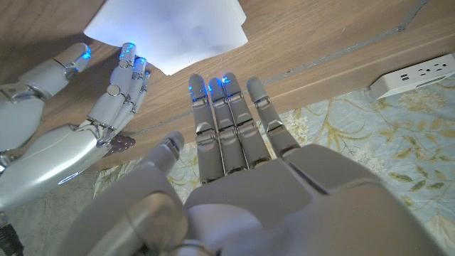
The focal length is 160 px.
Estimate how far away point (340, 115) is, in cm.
51.0
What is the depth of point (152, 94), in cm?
29.9
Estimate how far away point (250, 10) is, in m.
0.181
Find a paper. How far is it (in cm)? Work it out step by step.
Location: (182, 31)
Opposite edges: (90, 37), (246, 37)
Apparent size = 246 − 90 = 156 px
Real size ≈ 17.7 cm
Distance from the camera = focal length × real size ÷ apparent size = 160 × 17.7 ÷ 156 = 18.2 cm
